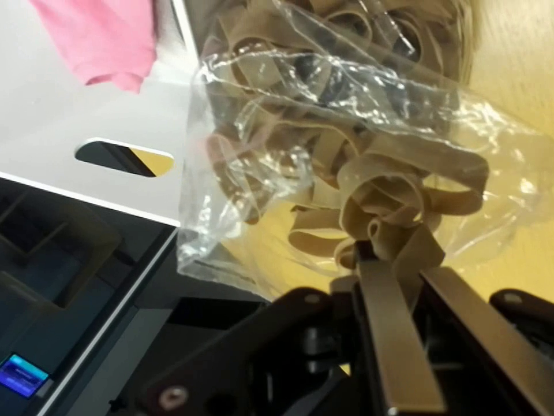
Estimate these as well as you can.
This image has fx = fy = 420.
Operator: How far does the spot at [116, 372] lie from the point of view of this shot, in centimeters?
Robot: 338.3 centimeters
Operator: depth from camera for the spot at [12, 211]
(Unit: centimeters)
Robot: 322.5 centimeters
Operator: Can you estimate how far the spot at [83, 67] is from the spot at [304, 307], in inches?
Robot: 10.3 inches
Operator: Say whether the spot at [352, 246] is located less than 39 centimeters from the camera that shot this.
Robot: yep
